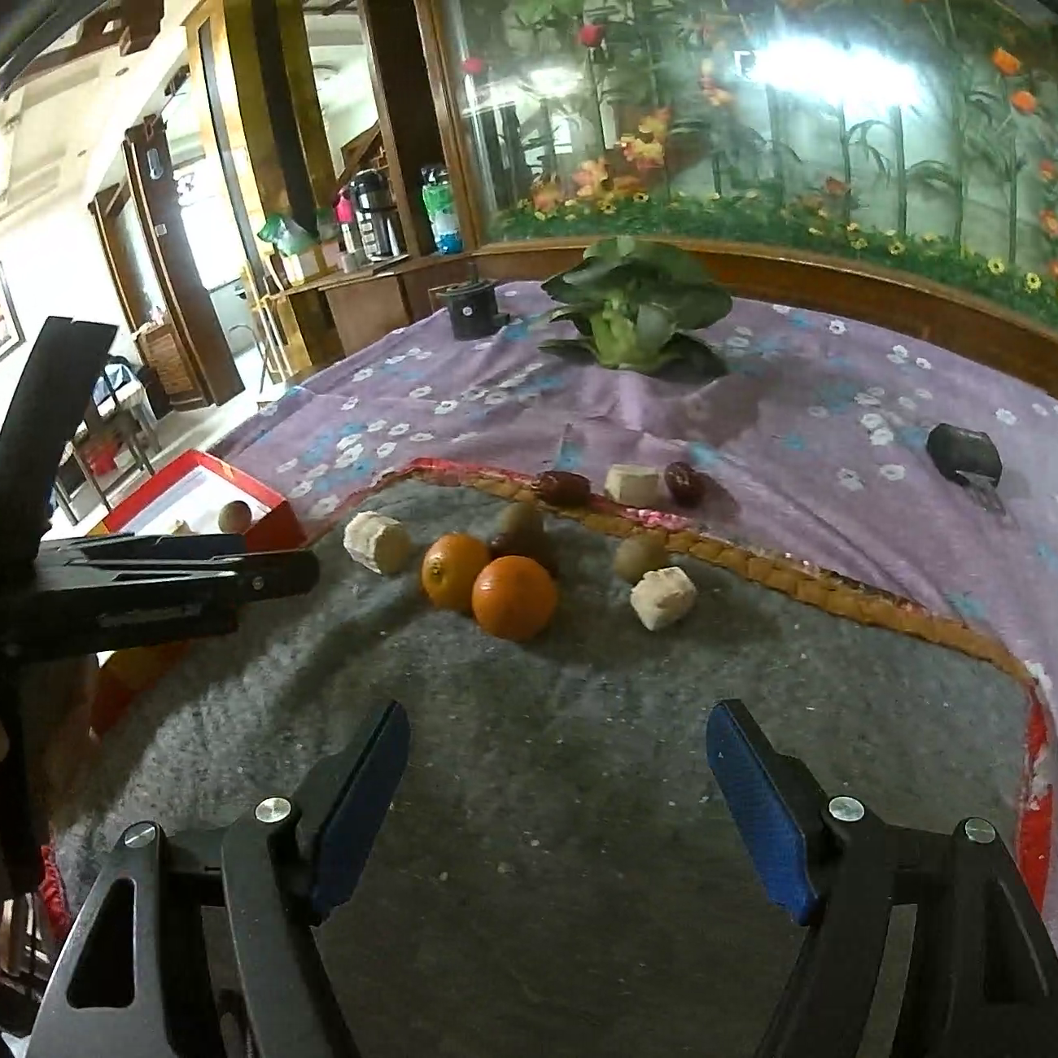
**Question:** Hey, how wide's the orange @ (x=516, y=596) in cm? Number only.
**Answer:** 3.2

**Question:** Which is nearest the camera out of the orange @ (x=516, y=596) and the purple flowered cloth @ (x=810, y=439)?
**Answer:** orange

